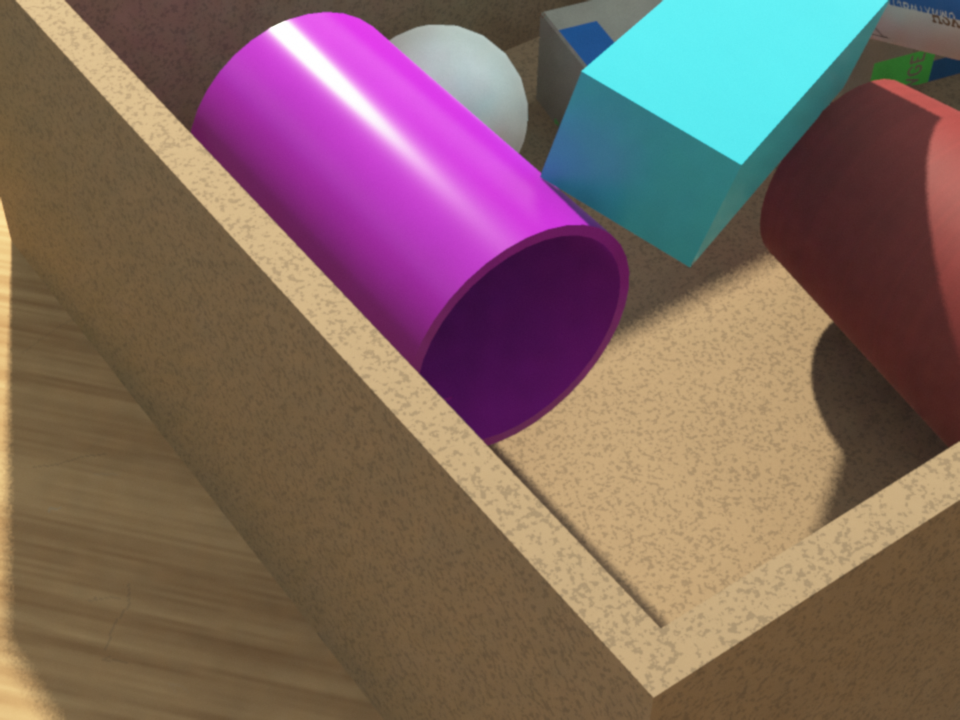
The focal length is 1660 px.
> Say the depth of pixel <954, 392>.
41.9 cm
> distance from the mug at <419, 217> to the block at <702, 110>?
7.0 cm
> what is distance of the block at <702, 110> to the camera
38.5 cm
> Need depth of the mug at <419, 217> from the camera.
38.7 cm
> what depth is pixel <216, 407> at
41.4 cm
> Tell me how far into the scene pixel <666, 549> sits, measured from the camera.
44.2 cm
